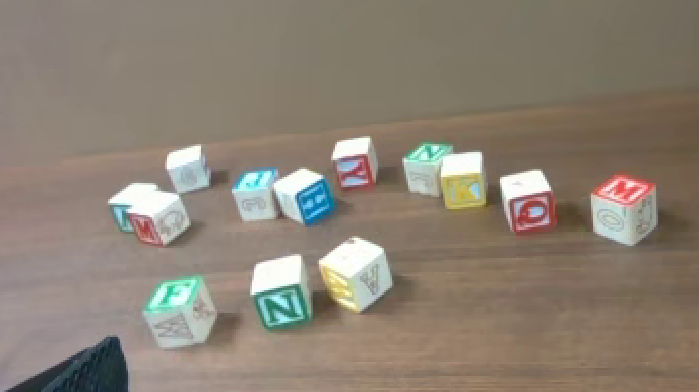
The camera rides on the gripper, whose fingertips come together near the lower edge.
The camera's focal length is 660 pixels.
Sideways move to line up with the small pale cube at 281,291, please.
[1] left by 9.8 centimetres
[2] right by 9.8 centimetres
1
How much approach distance remains between the fingertips and the small pale cube at 281,291?
[1] 24.2 centimetres
[2] 15.2 centimetres
1
